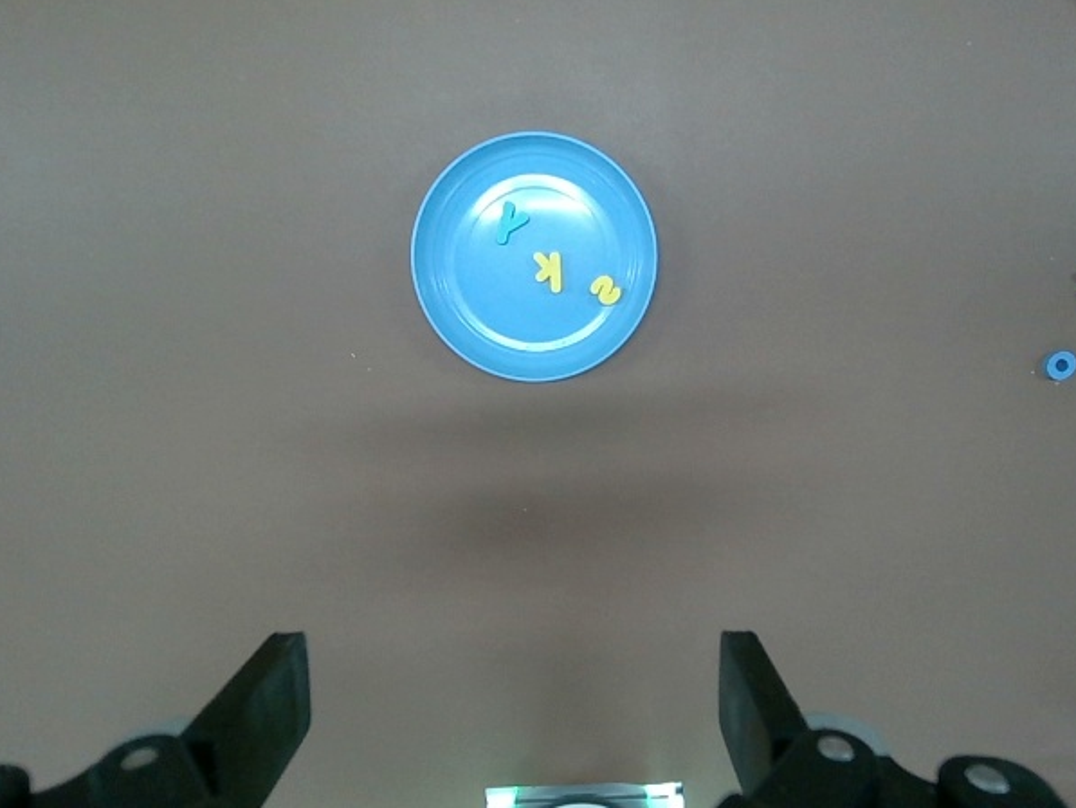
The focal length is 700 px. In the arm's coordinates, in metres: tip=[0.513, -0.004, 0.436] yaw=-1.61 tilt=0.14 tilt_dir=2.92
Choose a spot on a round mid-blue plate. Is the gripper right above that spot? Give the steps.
Round mid-blue plate: pixel (532, 240)
Spot straight below the gripper: (561, 340)
Offset right in the image ~ -0.021 m
Offset up in the image ~ 0.082 m
Image right, in the arm's axes = (cos(yaw), sin(yaw)) = (cos(-1.61), sin(-1.61)) = (-0.039, -0.999)
Image up, in the arm's axes = (-sin(yaw), cos(yaw)) = (0.999, -0.039)
Move = offset right * image right + offset up * image up = -0.021 * (-0.039, -0.999) + 0.082 * (0.999, -0.039) = (0.083, 0.018) m
Target = tip + move = (0.513, -0.004) + (0.083, 0.018) = (0.596, 0.014) m
Length of the move = sqrt(0.083**2 + 0.018**2) = 0.085 m
Lined up (within 0.02 m)? 0.085 >= 0.02, so no
